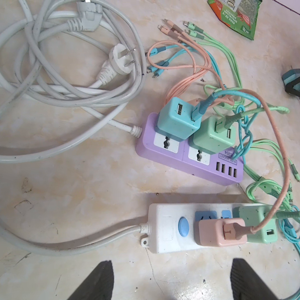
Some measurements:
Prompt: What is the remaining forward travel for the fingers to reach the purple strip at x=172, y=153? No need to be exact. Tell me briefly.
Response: 16 centimeters more.

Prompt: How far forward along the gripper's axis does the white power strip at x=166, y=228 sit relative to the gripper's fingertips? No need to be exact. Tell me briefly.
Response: About 10 centimeters, forward only.

